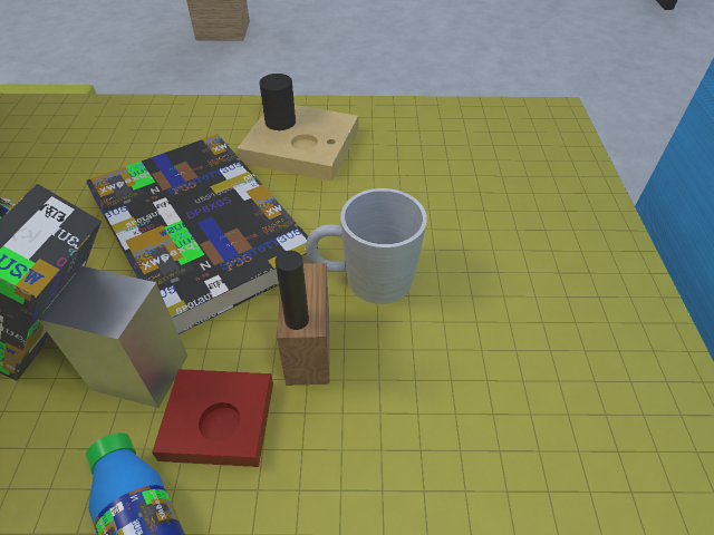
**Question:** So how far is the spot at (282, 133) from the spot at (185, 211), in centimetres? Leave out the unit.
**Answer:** 16

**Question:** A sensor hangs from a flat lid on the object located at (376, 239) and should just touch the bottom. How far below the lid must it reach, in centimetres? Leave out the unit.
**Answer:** 8

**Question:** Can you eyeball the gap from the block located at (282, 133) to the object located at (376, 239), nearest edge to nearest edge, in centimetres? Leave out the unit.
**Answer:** 12

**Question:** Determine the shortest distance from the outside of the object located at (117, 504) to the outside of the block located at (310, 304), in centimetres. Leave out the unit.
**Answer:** 11

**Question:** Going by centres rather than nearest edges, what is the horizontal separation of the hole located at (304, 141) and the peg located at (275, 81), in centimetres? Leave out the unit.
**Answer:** 5

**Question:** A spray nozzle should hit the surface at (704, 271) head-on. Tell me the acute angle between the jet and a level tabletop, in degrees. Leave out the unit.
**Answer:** 0

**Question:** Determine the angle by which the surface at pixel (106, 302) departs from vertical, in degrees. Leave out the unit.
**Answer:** 90

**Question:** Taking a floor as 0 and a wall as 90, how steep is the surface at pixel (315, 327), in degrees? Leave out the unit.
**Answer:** 1

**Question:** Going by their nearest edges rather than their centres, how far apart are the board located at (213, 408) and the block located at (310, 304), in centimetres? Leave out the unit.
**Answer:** 1

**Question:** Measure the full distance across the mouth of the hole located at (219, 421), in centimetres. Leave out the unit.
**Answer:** 3

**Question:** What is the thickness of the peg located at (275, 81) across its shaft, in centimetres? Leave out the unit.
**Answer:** 4

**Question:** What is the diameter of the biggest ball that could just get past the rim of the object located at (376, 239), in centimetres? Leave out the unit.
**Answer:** 7

